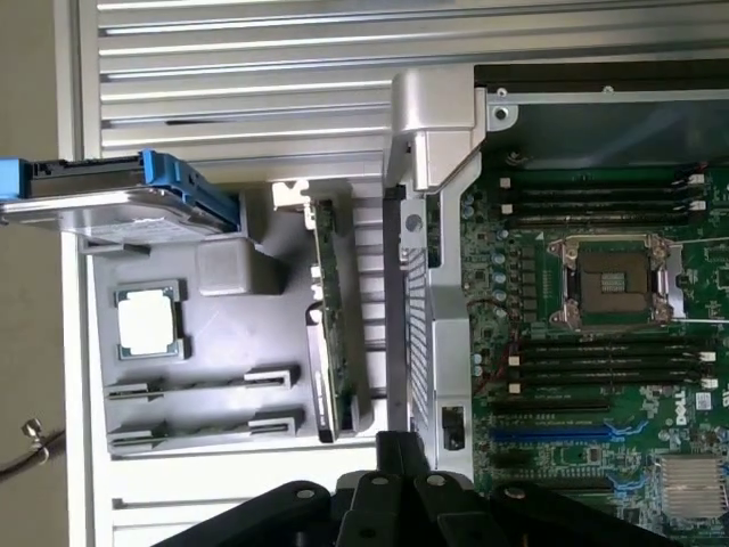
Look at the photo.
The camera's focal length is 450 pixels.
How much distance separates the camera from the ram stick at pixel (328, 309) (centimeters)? About 29.3 cm from the camera.
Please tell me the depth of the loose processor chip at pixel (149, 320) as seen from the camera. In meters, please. About 0.351 m from the camera.
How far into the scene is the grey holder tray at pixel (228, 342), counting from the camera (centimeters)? Maybe 36.2 cm.
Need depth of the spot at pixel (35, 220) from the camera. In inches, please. 9.6 in.
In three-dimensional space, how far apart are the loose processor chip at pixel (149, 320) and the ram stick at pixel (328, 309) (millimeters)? Just about 157 mm.
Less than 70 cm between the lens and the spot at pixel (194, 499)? Yes.
